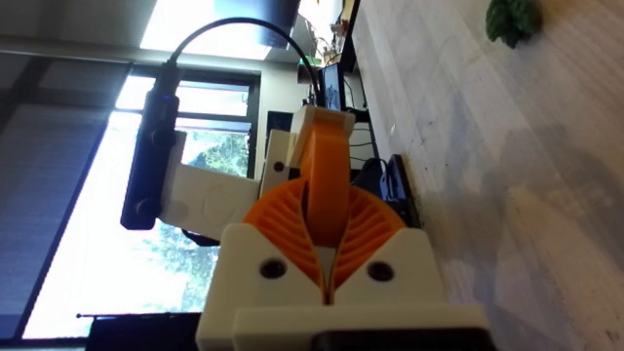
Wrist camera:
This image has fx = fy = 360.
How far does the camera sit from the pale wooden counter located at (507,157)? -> Maybe 0.289m.
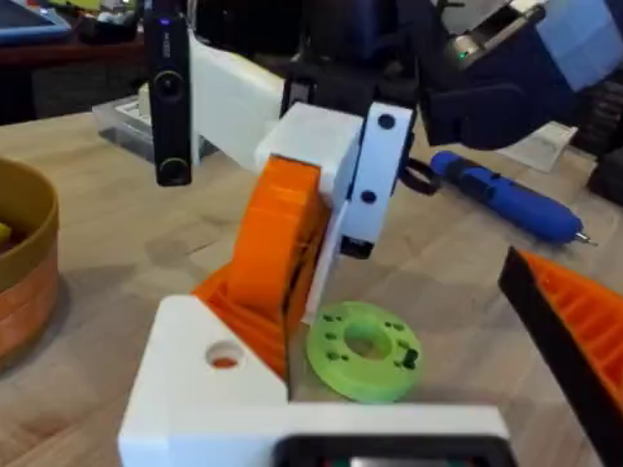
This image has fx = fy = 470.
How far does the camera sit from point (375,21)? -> Maybe 0.213m.
